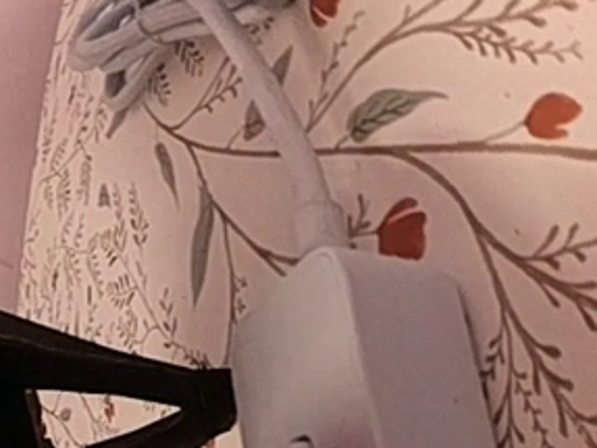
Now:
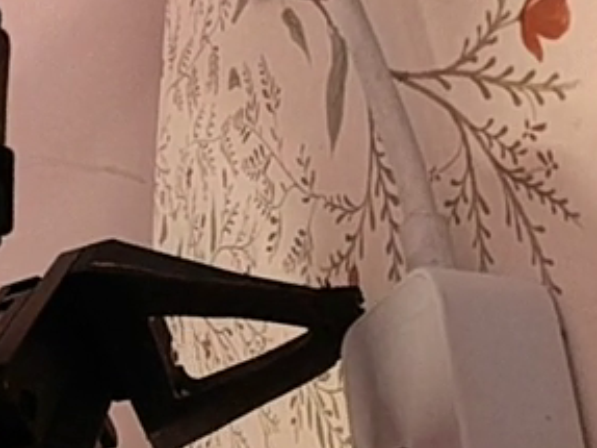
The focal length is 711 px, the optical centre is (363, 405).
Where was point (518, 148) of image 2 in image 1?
hidden
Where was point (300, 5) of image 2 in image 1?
[173, 144]
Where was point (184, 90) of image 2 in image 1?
[55, 189]
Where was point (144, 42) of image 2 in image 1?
[20, 125]
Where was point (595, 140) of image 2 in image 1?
hidden
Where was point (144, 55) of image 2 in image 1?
[19, 138]
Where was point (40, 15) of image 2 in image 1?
out of view
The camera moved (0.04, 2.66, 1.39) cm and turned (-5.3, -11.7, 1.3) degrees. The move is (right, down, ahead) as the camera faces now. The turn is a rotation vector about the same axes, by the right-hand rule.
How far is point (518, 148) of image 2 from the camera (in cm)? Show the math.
Match in image 1: hidden, so can't triangulate
Estimated depth ≈ 13.1 cm
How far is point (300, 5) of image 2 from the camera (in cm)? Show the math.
Match in image 1: (173, 144)
Lens distortion: too large to triangulate
Estimated depth ≈ 22.5 cm
